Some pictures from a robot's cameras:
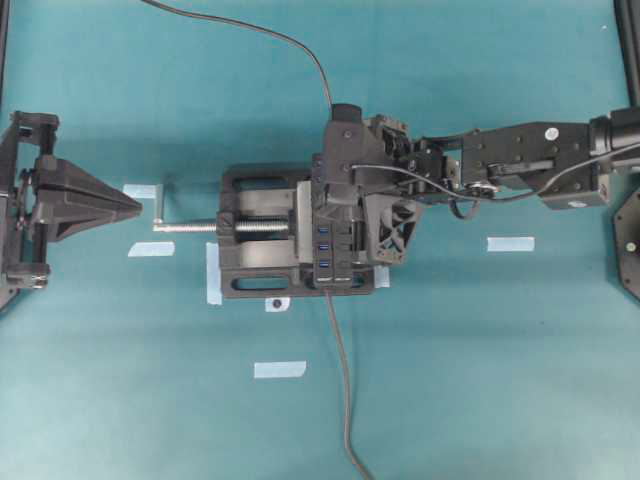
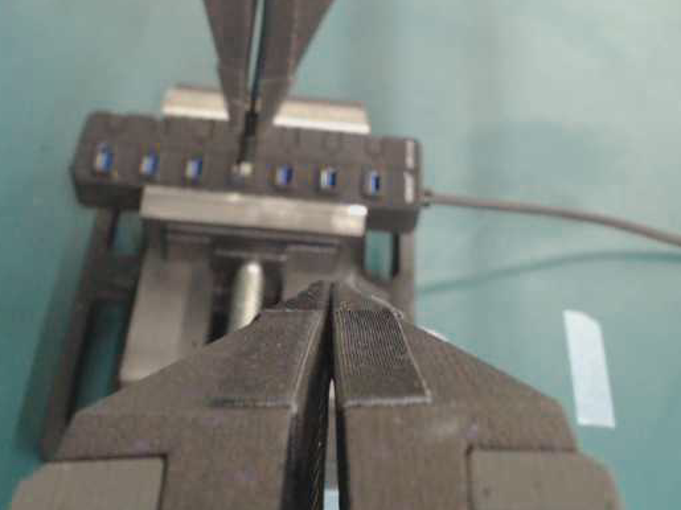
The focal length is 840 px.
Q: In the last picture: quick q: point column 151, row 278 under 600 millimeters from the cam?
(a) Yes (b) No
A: (a) Yes
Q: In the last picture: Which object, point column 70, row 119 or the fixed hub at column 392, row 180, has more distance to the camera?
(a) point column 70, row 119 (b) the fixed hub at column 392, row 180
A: (a) point column 70, row 119
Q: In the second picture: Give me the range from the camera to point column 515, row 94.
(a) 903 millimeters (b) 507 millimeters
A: (b) 507 millimeters
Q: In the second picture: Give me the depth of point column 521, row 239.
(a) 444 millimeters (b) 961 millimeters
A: (a) 444 millimeters
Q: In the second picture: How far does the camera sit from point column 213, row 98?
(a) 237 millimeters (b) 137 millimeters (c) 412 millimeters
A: (c) 412 millimeters
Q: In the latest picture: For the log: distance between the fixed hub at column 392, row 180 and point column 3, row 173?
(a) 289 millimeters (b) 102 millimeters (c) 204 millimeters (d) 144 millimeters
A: (c) 204 millimeters
